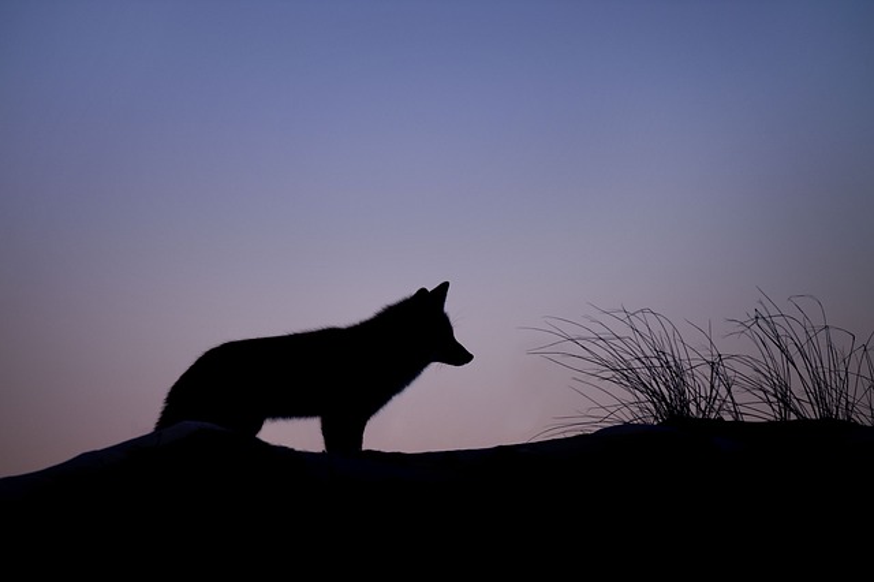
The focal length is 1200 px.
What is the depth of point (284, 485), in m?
1.432
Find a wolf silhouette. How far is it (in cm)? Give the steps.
Position in the image: (320, 372)
Edges: (161, 413), (454, 336)
Size in the image = √((454 − 161)² + (413 − 336)²) = 303 px
Actual size ≈ 68.0 cm
Distance from the camera = focal length × actual size / size in the image = 1200 × 68.0 / 303 = 269.3 cm
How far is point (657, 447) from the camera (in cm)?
150.7
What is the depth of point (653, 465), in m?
1.487
